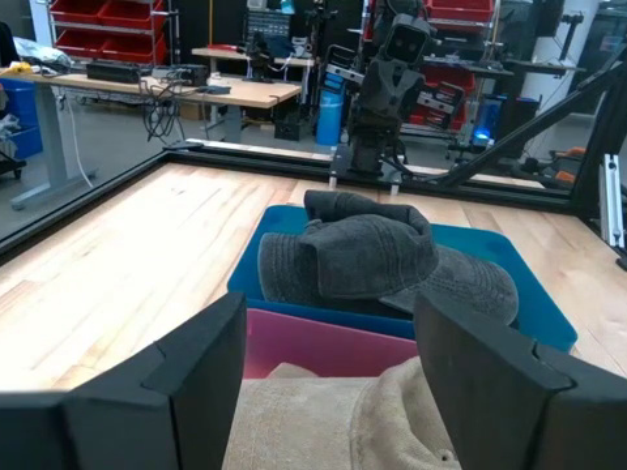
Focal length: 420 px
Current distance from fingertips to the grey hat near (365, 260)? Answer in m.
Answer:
0.253m
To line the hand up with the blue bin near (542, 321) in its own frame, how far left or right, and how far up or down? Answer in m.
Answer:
right 0.192m and down 0.126m
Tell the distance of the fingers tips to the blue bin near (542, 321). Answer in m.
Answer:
0.307m
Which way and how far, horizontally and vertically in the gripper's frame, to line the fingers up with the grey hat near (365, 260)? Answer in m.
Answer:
right 0.048m and down 0.084m
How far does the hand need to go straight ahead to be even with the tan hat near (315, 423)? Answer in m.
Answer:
0.086m
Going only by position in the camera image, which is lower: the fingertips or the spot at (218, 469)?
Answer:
the spot at (218, 469)
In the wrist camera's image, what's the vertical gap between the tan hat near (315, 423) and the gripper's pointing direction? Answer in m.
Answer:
down 0.119m
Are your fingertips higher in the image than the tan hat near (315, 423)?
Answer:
yes
